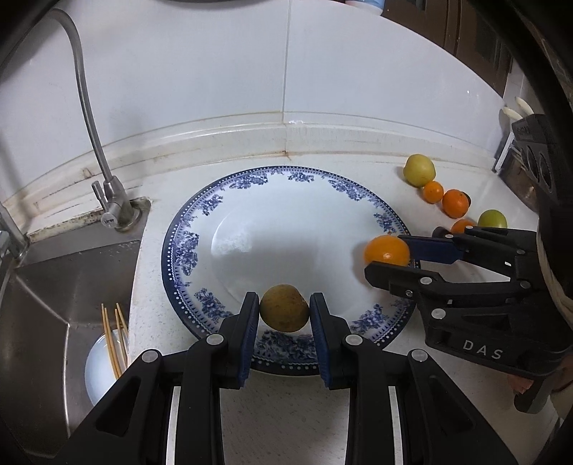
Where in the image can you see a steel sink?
[54, 286]

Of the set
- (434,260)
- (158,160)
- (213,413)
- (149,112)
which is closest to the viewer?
(213,413)

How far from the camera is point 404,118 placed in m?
0.304

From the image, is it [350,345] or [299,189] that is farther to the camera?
[299,189]

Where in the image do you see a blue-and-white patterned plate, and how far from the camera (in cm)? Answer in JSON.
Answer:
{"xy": [186, 250], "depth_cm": 16.2}

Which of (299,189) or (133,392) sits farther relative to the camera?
(299,189)

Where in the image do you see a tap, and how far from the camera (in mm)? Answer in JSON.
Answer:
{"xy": [107, 211], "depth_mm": 169}

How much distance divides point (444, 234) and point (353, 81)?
243mm

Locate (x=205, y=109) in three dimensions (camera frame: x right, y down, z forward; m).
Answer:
(-0.102, -0.173, 0.233)

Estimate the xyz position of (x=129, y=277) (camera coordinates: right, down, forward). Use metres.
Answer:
(-0.144, 0.032, 0.166)

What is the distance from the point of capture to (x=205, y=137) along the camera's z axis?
9.92 inches

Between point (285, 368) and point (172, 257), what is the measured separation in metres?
0.114

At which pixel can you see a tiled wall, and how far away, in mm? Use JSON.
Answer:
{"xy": [215, 71], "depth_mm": 199}

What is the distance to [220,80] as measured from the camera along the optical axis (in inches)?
8.24

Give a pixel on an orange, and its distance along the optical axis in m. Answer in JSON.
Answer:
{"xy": [387, 249], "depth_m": 0.138}

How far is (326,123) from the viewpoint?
29.1cm

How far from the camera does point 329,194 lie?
227 mm

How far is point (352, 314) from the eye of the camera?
0.455 feet

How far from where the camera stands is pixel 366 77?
9.47 inches

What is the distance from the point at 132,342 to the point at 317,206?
20.3cm

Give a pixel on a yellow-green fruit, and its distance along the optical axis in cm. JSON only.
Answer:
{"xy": [419, 170], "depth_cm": 24.8}

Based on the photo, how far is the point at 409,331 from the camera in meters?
0.134
